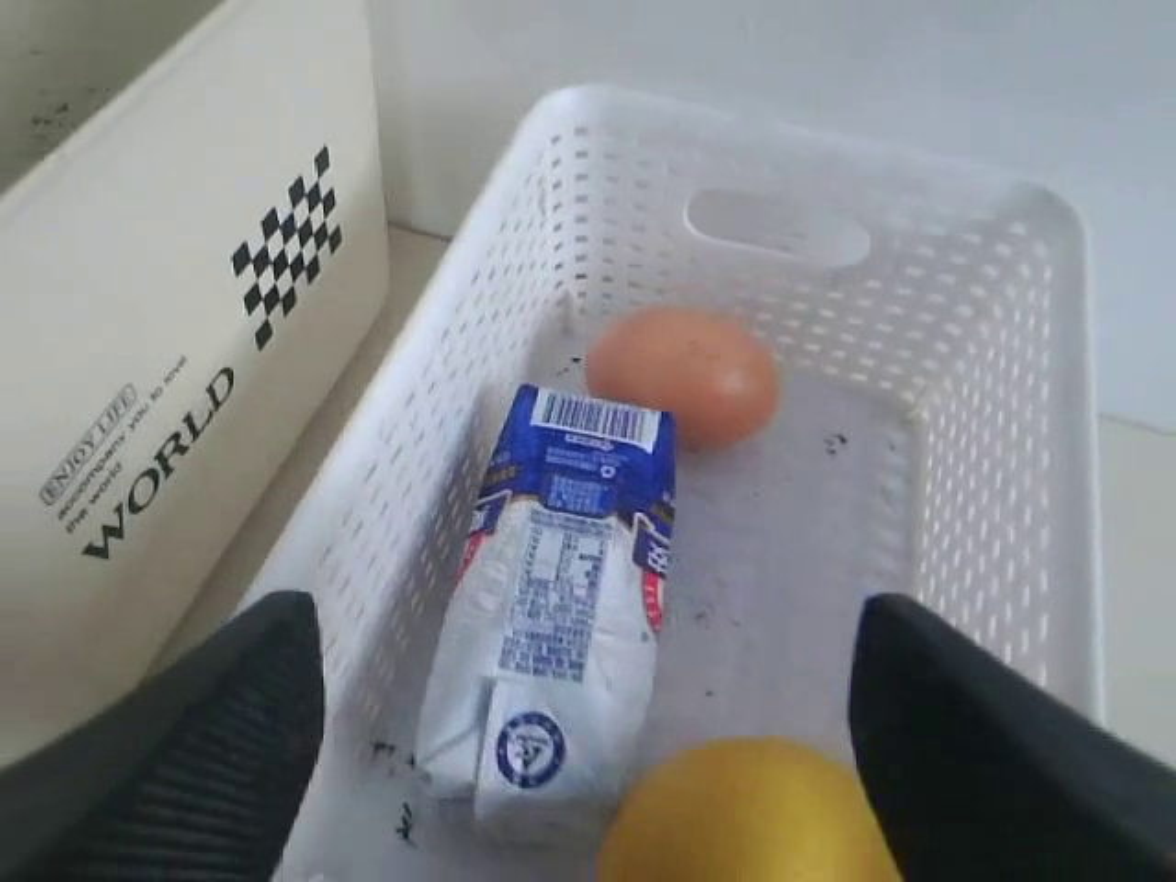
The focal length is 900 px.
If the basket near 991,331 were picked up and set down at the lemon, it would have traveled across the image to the left.
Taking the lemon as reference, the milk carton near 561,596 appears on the left side in the photo.
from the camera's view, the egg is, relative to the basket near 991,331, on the left.
